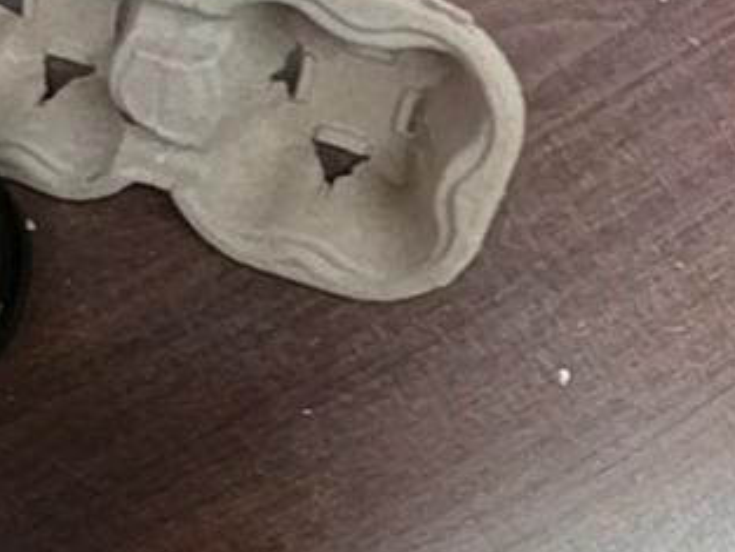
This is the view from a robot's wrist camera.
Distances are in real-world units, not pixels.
Compute the norm of the vector from the point at <597, 400> to the point at <665, 283>. Answer: Best guess: 5.4 cm.
distance camera the point at <419, 442> Answer: 25.8 cm, roughly.
How far is the point at <132, 76> from where the picture was taken? Answer: It's 22.9 cm away.
What's the distance from my viewpoint to the point at <254, 362>? Answer: Close to 26.0 cm.
What's the extra depth of the point at <665, 283> beyond the point at <78, 489>? Answer: Depth difference is 4.2 cm.
I want to know how far the point at <581, 299> is from the camera. Answer: Its depth is about 27.8 cm.
